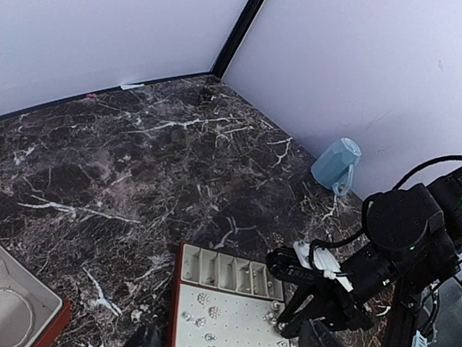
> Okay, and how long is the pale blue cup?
13 cm
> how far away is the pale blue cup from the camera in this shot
66 cm
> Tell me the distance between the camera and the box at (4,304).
24 cm
